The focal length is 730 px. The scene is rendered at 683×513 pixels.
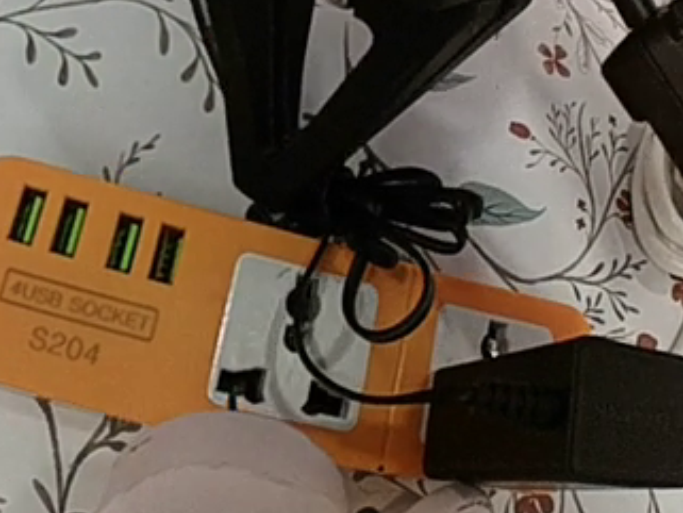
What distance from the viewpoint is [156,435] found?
9.3 centimetres

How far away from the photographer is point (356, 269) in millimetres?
164

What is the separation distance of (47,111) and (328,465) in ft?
0.43

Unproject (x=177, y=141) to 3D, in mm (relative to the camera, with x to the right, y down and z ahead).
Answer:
(-44, -31, 191)

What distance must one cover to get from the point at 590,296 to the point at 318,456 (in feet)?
0.51

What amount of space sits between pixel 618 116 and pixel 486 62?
57 millimetres

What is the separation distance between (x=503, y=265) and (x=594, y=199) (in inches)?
1.84

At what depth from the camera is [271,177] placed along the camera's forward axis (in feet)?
0.54

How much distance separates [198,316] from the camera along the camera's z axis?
151mm

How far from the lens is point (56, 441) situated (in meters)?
0.16

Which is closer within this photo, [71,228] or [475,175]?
[71,228]

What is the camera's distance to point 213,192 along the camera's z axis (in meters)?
0.19

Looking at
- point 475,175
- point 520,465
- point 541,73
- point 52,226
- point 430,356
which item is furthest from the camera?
point 541,73

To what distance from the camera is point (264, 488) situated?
3.29 inches

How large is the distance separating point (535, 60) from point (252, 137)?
12.6cm

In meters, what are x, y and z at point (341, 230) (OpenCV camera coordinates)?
(0.000, -0.006, 0.166)

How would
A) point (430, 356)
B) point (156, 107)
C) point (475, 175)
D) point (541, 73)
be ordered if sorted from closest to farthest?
point (430, 356) < point (156, 107) < point (475, 175) < point (541, 73)

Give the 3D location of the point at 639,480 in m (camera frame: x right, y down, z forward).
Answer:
(0.049, 0.037, 0.110)

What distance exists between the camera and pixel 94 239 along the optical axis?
0.15 meters

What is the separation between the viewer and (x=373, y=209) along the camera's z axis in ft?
0.55

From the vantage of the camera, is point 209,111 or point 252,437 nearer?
point 252,437

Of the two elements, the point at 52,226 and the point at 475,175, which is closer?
the point at 52,226

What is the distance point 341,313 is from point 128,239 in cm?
4.9
